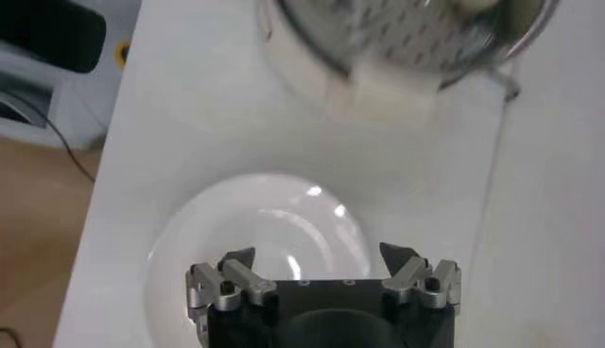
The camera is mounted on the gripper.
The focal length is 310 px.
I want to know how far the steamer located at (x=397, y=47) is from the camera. Approx. 33.0 centimeters
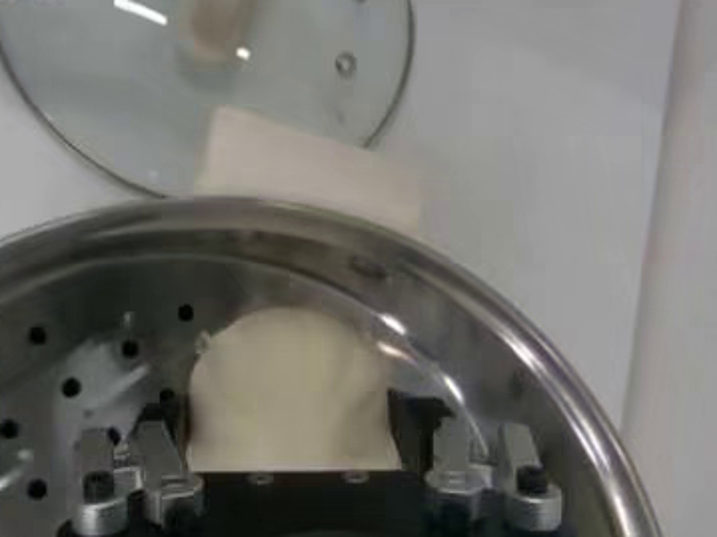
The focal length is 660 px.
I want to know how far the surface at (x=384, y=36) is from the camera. Approx. 47.2 centimeters
